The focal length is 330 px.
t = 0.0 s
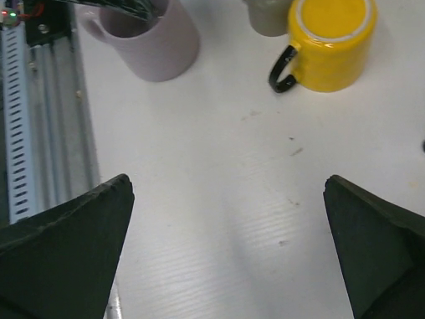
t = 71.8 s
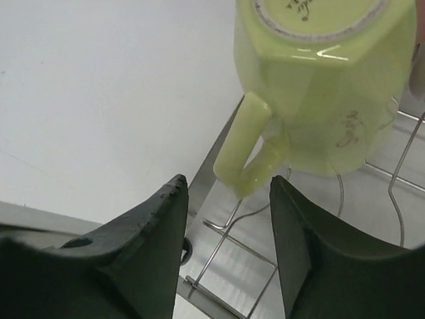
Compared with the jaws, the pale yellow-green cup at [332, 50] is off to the right.
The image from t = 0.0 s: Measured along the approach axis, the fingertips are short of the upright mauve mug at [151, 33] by 224 millimeters.
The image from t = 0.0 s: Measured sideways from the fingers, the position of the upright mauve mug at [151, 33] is 83 millimeters left.
